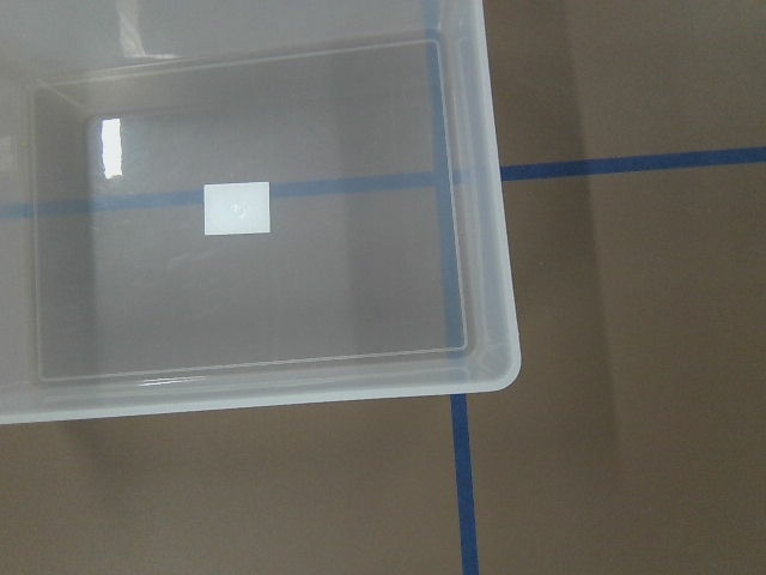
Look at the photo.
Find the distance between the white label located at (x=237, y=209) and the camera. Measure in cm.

37.5

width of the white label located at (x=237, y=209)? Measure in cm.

4.4

